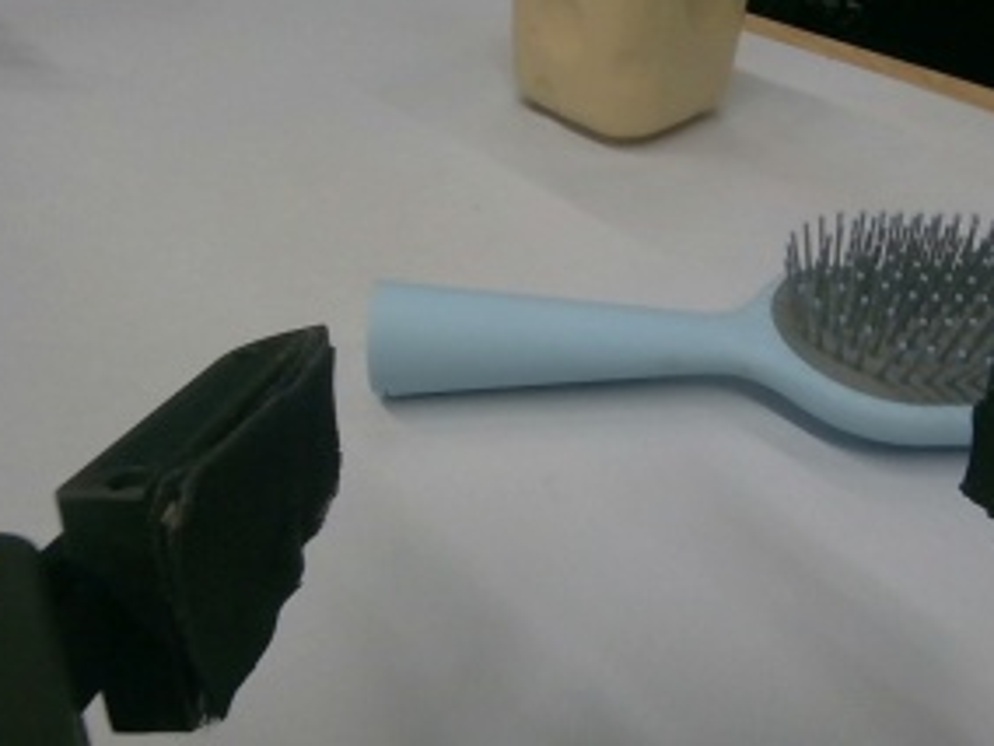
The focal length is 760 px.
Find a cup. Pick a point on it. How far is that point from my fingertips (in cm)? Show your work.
Where the fingertips would meet: pixel (636, 369), depth ≈ 11.2 cm
Cup: pixel (635, 12), depth ≈ 29.4 cm
Ahead = object depth − fingertip depth = 29.4 − 11.2 = 18.2 cm
Right of the fingertips ≈ 1.4 cm
Down from the fingertips ≈ -12.8 cm
Total distance = √(ahead² + right² + down²) = √(18.2² + 1.4² + (-12.8)²) = 22.3 cm
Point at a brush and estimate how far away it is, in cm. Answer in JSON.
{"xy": [782, 334], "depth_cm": 20.6}
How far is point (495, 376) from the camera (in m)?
0.200
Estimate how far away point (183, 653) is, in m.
0.063
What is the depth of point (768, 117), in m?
0.371
